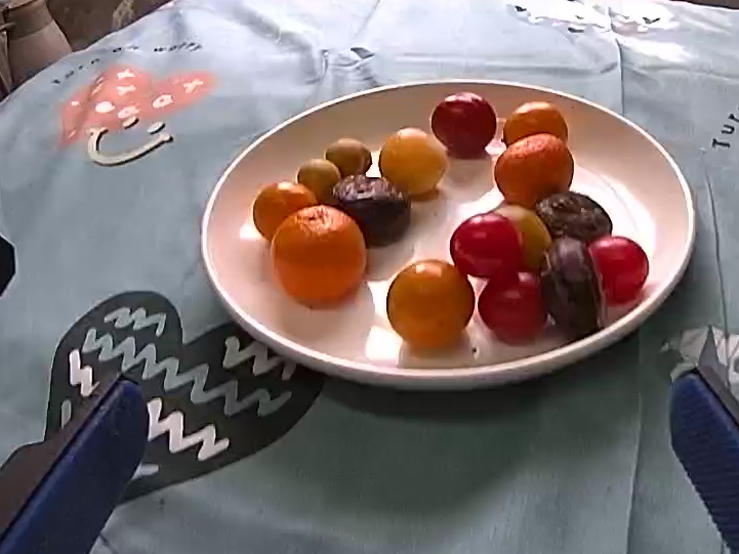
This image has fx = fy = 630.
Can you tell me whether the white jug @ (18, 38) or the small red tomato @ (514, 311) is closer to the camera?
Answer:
The small red tomato
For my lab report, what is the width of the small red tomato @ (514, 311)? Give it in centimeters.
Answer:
2.7 centimeters
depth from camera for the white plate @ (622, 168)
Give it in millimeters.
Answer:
352 millimeters
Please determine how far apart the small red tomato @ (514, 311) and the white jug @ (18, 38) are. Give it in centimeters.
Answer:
107.0 centimeters
